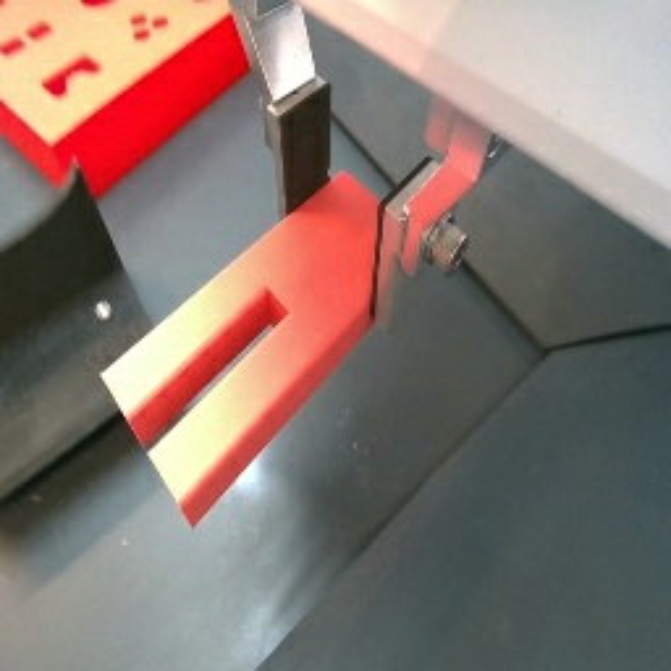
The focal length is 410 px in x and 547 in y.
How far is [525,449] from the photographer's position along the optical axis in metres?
0.211

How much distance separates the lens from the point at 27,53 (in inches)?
13.16

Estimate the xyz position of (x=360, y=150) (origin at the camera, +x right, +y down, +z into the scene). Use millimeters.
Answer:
(29, -123, 362)

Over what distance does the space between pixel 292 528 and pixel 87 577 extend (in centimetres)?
10.9

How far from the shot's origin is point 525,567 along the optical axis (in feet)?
0.536

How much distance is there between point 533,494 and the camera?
0.616 feet

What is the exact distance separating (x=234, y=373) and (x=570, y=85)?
96mm

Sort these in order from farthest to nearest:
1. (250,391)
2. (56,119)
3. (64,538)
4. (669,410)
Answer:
(56,119) → (64,538) → (669,410) → (250,391)

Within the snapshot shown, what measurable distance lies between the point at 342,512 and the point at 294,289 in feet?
0.422

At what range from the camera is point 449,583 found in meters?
0.174

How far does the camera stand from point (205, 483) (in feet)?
0.357

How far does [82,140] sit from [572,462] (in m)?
0.355

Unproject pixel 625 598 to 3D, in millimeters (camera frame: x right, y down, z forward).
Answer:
(101, 67, 138)

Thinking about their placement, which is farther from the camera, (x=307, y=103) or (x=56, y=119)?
(x=56, y=119)

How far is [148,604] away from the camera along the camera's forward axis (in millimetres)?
208

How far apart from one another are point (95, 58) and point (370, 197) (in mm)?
302

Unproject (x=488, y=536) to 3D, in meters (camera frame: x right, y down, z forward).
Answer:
(0.072, 0.068, 0.183)

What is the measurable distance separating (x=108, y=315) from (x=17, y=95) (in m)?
0.161

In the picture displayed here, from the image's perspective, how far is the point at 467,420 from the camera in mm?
254

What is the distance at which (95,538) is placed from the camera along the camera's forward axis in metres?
0.222

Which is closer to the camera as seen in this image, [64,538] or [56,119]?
[64,538]

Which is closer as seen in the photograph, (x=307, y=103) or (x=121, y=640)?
(x=307, y=103)

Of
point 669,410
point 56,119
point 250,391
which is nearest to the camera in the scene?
point 250,391
